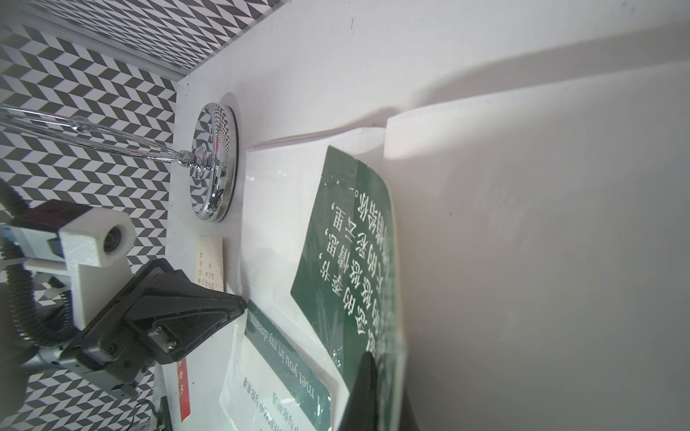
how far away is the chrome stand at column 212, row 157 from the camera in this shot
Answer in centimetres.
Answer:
31.1 cm
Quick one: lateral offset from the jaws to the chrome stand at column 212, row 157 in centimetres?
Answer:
18.9 cm left
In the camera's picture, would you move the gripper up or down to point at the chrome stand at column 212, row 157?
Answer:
up
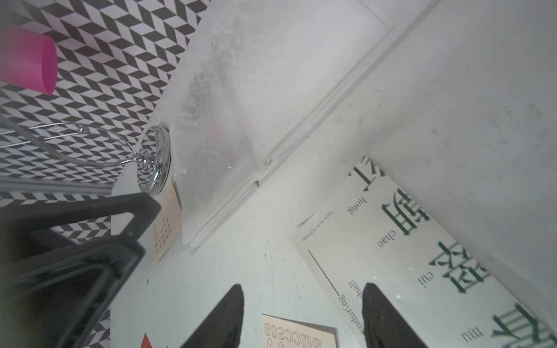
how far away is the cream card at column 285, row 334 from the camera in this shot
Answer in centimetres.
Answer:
18.8 cm
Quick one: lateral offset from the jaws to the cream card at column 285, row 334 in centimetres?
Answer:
0.5 cm left
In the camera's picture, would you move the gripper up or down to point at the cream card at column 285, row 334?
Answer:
down
